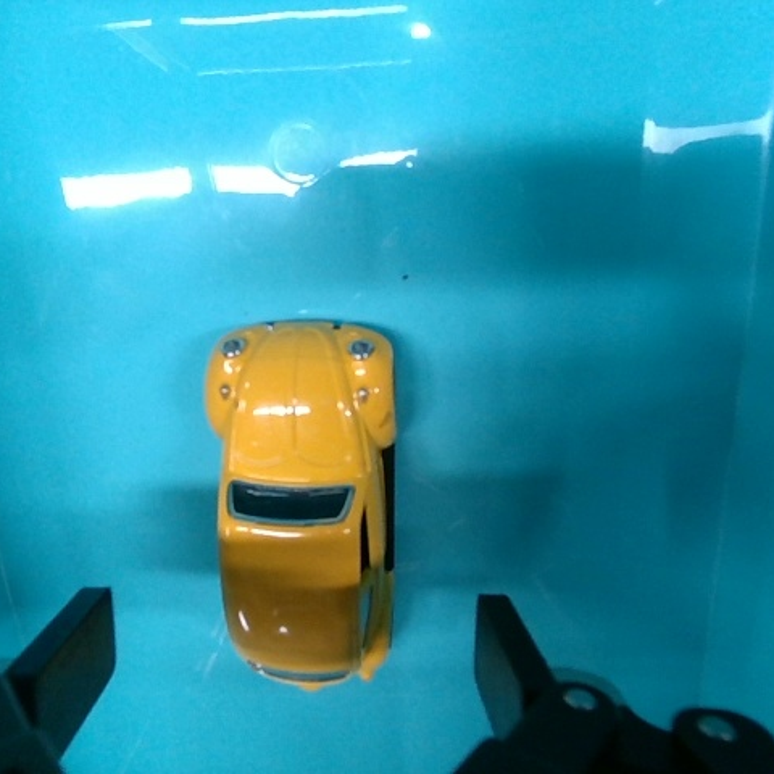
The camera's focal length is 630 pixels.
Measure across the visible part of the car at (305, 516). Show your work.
Actual size: about 9.5 cm
Edge pixels: (296, 321), (314, 688)
Apparent size = sqrt((314 - 296)^2 + (688 - 321)^2) = 367 px
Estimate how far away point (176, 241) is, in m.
0.17
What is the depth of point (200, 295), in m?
0.17
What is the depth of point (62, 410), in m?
0.18
